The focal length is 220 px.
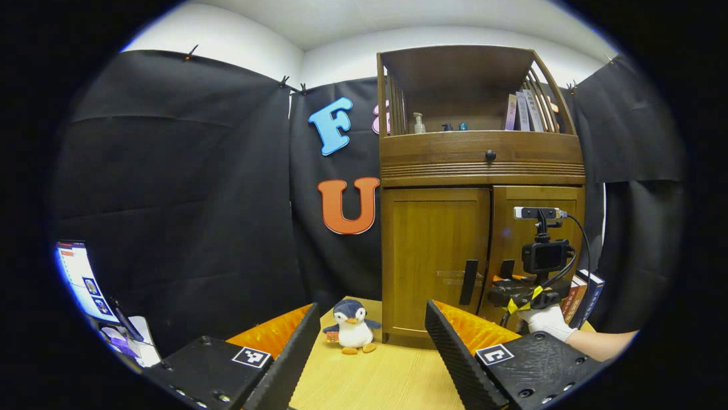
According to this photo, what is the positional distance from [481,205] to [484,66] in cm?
58.8

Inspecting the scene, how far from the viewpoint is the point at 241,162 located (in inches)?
31.99

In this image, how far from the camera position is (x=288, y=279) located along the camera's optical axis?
957 mm

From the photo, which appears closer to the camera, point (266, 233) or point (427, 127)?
point (427, 127)

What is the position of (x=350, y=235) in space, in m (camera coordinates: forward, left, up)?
(0.999, 0.067, -0.167)

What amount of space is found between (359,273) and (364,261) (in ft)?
0.257

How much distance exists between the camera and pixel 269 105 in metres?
0.932

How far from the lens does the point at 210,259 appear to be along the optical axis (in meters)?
0.652

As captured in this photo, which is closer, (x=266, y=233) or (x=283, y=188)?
(x=266, y=233)

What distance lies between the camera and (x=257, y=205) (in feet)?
2.874

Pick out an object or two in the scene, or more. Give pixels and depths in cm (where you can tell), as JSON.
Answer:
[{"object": "wooden shoe cabinet", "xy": [482, 169], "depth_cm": 42.3}, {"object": "lit screen", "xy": [82, 279]}, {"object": "wooden table", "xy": [379, 383]}, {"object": "plush penguin", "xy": [353, 327], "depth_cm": 53.8}]

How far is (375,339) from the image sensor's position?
23.08 inches

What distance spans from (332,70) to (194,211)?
116.1 cm

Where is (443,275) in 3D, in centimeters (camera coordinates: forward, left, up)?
(47.6, -19.6, -19.8)

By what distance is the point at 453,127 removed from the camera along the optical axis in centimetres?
75.1

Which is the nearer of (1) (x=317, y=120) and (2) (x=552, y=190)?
(2) (x=552, y=190)

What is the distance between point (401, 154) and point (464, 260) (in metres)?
0.333

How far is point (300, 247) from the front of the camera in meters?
1.058
